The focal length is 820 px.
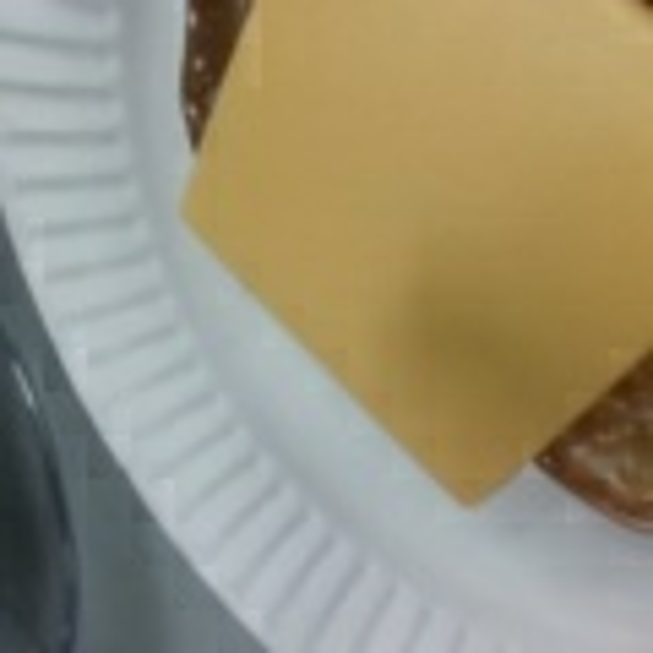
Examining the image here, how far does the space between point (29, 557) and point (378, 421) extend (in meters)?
0.166

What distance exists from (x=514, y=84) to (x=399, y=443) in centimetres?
5.3

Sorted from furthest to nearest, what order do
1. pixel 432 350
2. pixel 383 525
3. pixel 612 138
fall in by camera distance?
pixel 383 525 > pixel 432 350 > pixel 612 138

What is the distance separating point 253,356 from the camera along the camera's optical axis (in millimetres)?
161

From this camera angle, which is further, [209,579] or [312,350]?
[209,579]

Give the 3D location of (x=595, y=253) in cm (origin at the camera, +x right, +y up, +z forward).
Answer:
(2.6, 1.1, 9.0)

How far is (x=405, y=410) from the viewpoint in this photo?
115 mm

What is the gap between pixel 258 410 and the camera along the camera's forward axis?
162 millimetres

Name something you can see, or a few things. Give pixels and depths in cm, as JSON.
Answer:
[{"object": "yellow-orange cheese square", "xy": [438, 231], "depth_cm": 10.1}]

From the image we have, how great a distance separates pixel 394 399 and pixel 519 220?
0.033 metres

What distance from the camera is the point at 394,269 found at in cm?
10.7

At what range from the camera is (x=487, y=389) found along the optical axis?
0.345 ft

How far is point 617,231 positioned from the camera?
0.087m

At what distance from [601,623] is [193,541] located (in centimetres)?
8.0

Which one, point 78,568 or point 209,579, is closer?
point 209,579

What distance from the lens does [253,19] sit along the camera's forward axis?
0.106m

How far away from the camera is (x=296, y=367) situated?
0.516 feet

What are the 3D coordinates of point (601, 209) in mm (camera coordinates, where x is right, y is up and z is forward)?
(26, 15, 88)
